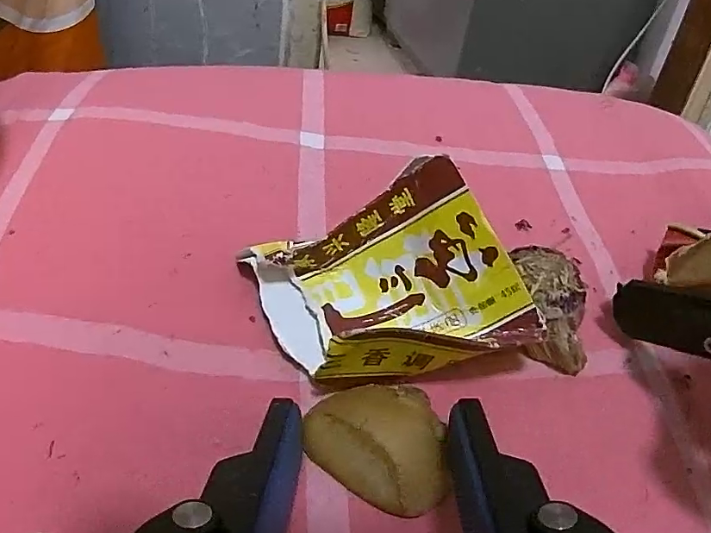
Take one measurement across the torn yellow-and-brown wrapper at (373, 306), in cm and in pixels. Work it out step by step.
Physical span ≈ 6.2 cm
Edges: (284, 354), (498, 240)
Span in the image = √((498 − 284)² + (354 − 240)²) = 242 px
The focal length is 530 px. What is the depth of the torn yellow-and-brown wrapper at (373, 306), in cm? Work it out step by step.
Distance = focal length × physical span / span in the image = 530 × 6.2 / 242 = 13.6 cm
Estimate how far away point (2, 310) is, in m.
0.12
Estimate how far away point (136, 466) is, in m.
0.11
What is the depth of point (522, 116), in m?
0.24
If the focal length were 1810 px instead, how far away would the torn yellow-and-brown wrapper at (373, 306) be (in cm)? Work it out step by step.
Distance = focal length × physical span / span in the image = 1810 × 6.2 / 242 = 46.4 cm
